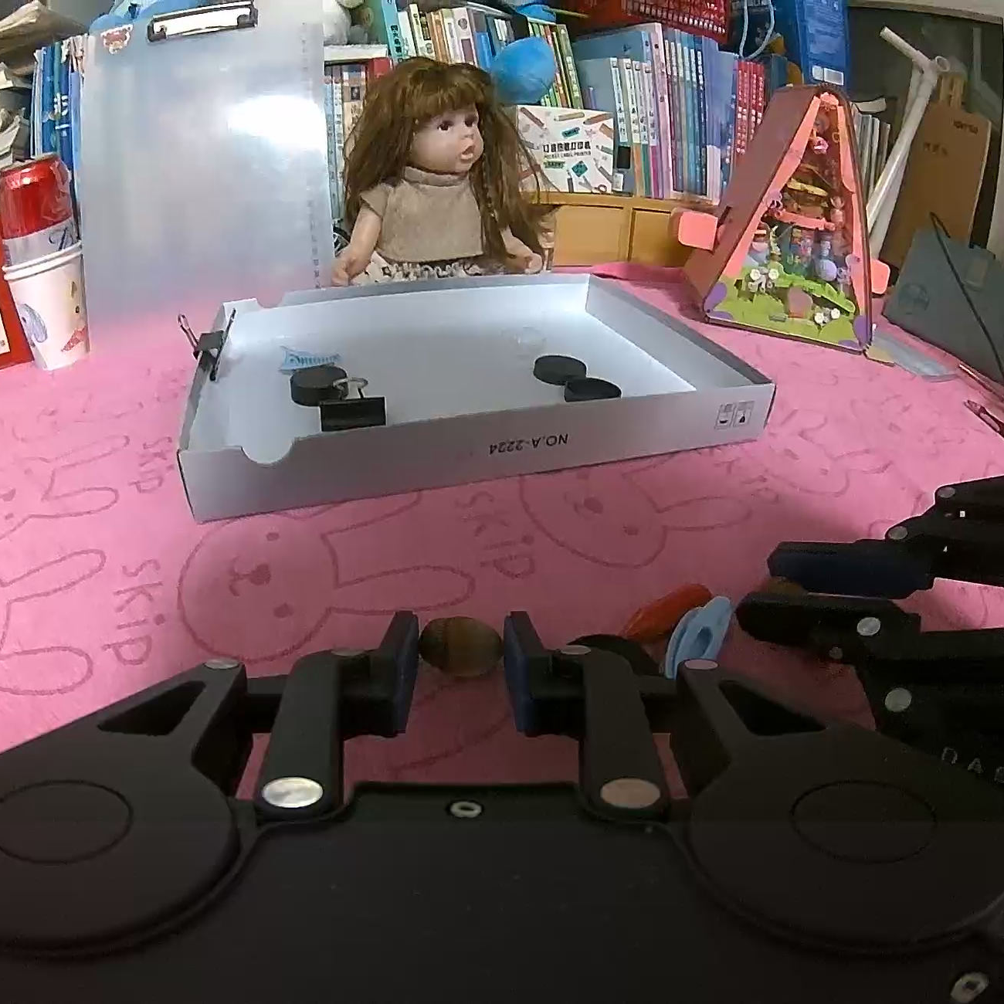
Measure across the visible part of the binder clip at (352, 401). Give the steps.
Physical size ≈ 3.3 cm
Endpoints: (319, 406), (384, 398)
Apparent size = √((384 - 319)² + (406 - 398)²) = 65 px
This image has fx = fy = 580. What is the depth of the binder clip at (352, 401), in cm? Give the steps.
Depth = focal length · physical size / apparent size = 580 · 3.3 / 65 = 29.4 cm
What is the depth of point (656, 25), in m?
0.49
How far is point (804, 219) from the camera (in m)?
0.42
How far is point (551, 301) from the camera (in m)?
0.46
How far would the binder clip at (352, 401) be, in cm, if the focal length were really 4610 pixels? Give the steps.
Depth = focal length · physical size / apparent size = 4610 · 3.3 / 65 = 234.0 cm
